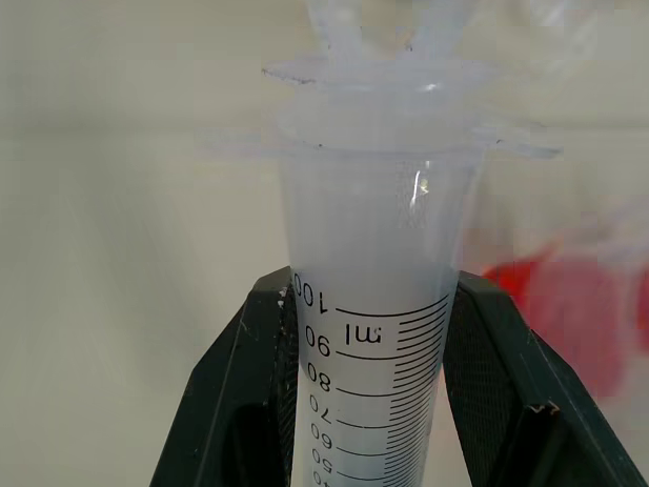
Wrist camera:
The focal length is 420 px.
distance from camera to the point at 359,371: 7.8 centimeters.
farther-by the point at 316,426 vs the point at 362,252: 2.2 centimeters.
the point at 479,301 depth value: 7.3 centimeters.
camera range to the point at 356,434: 8.7 centimeters.
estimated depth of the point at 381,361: 7.7 centimeters.
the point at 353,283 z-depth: 7.1 centimeters.
